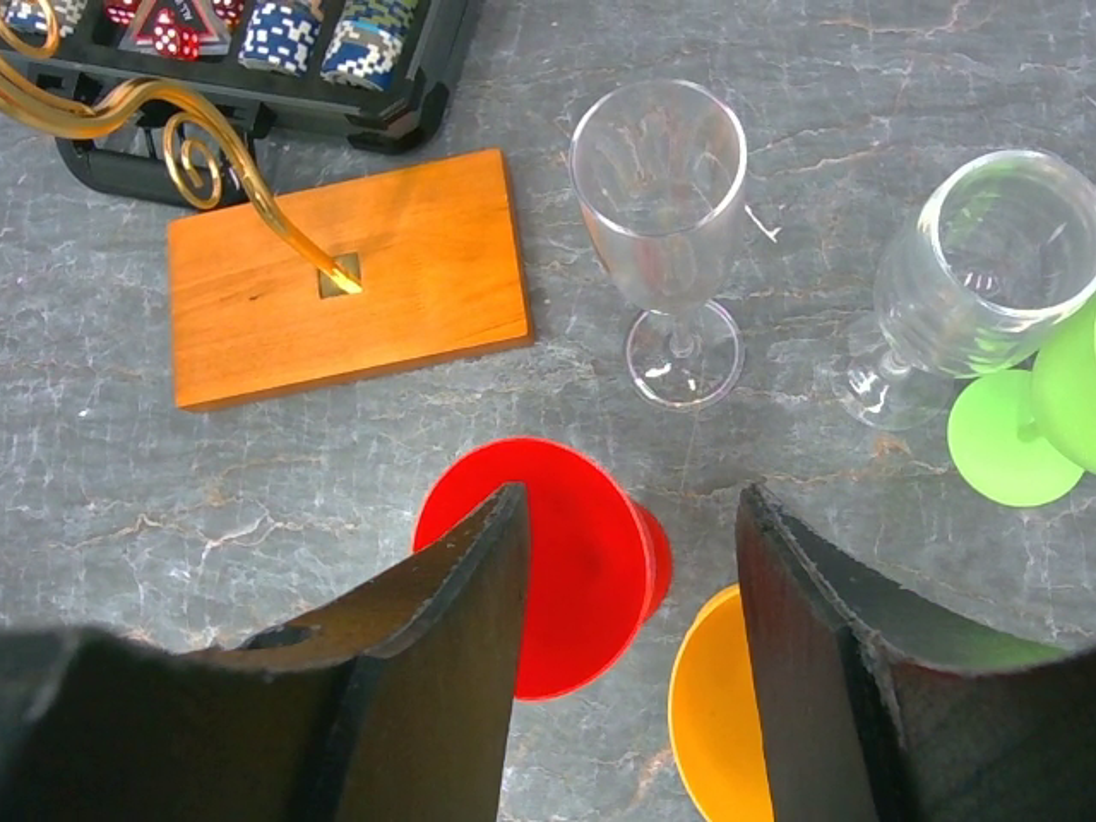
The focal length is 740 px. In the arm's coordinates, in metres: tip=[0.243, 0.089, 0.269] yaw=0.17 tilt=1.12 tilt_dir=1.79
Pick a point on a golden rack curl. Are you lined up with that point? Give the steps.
Golden rack curl: pixel (76, 120)
Spot straight below the gripper: (681, 553)
Gap right in the image ≈ -0.192 m
Gap up in the image ≈ 0.133 m
Image right, in the arm's axes = (cos(yaw), sin(yaw)) = (cos(0.17), sin(0.17)) = (0.986, 0.169)
Image up, in the arm's axes = (-sin(yaw), cos(yaw)) = (-0.169, 0.986)
Move = gap right × image right + gap up × image up = -0.192 × (0.986, 0.169) + 0.133 × (-0.169, 0.986) = (-0.212, 0.099) m
Goal = tip + move = (0.243, 0.089) + (-0.212, 0.099) = (0.031, 0.188) m
Length of the move = √((-0.212)² + 0.099²) = 0.234 m
Lined up (within 0.02 m)? 0.234 ≥ 0.02, so no
